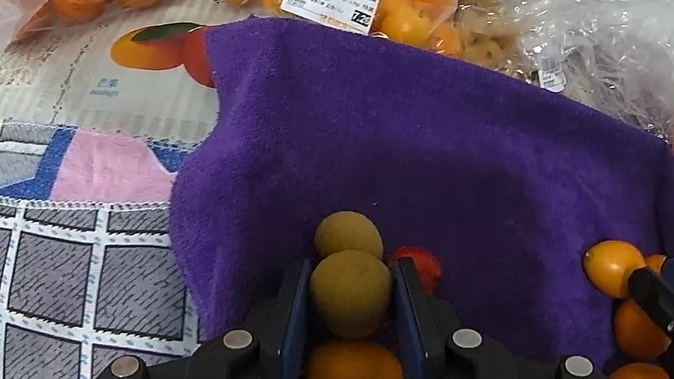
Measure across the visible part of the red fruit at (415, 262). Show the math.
True size ≈ 2.0 cm
Opposite edges: (398, 249), (439, 281)
Size in the image = √((439 - 398)² + (281 - 249)²) = 52 px
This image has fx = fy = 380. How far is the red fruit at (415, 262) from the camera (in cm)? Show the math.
Depth = focal length · true size / size in the image = 380 · 2.0 / 52 = 14.6 cm
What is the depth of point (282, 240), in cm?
12.5
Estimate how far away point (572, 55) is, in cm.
21.2
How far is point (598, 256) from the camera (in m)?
0.171
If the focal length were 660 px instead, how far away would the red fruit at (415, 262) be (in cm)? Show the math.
Depth = focal length · true size / size in the image = 660 · 2.0 / 52 = 25.4 cm
